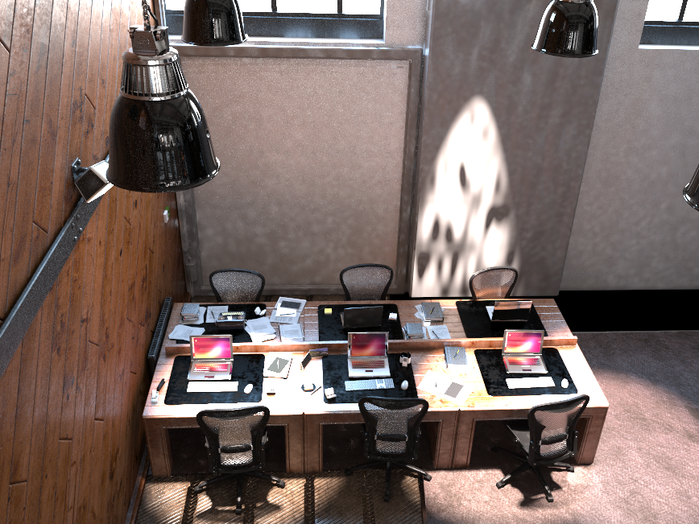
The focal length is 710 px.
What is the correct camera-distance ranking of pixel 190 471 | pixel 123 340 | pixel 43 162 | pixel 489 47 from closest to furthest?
pixel 43 162 → pixel 123 340 → pixel 190 471 → pixel 489 47

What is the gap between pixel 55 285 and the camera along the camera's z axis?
4407mm

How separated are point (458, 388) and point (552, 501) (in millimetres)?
1292

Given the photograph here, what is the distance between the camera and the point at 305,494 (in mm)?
6355

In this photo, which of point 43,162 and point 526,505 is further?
point 526,505

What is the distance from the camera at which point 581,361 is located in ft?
22.6

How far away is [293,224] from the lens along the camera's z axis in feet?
28.4

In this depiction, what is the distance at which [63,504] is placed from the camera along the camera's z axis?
4.50 m

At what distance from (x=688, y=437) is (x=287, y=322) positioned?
4.20 m

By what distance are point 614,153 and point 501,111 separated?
1.68 metres

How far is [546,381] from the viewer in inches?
259

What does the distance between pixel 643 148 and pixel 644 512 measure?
13.9 feet

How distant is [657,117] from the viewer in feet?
26.9

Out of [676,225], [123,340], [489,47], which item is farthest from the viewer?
[676,225]

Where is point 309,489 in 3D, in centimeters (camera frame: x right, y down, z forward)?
(-36, 205, 641)

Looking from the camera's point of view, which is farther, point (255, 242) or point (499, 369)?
point (255, 242)

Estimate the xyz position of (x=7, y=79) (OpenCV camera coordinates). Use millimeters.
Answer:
(-1763, -943, 3746)

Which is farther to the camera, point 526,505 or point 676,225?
point 676,225

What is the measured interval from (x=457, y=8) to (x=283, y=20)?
1844mm

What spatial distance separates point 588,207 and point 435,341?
123 inches

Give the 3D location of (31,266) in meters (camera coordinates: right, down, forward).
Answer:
(-1.77, 0.02, 4.03)

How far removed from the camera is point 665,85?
7.99 metres

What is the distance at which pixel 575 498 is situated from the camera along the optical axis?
6347 mm
